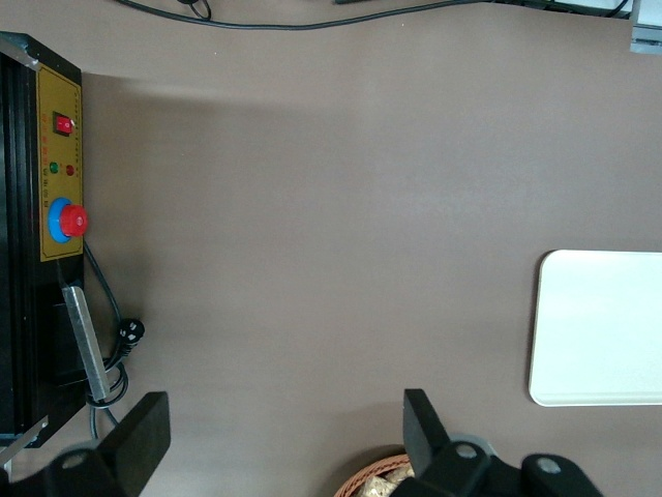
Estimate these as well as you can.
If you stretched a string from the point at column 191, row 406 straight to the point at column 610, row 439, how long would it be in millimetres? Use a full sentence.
The segment joining the point at column 191, row 406 and the point at column 610, row 439 has a length of 682 mm.
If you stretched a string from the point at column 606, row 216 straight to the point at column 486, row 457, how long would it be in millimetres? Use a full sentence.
The segment joining the point at column 606, row 216 and the point at column 486, row 457 has a length of 658 mm.
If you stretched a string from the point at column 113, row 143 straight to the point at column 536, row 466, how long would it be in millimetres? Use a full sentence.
The segment joining the point at column 113, row 143 and the point at column 536, row 466 has a length of 592 mm.
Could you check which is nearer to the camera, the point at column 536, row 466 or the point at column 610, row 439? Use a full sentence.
In the depth comparison of the point at column 536, row 466 and the point at column 610, row 439, the closer one is the point at column 536, row 466.
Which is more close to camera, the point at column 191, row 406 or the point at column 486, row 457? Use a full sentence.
Depth-wise, of the point at column 191, row 406 and the point at column 486, row 457, the nearer is the point at column 486, row 457.
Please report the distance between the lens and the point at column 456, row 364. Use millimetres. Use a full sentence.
The distance from the camera to the point at column 456, row 364 comes out to 625 mm.
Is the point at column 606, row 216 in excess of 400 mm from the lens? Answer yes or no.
yes
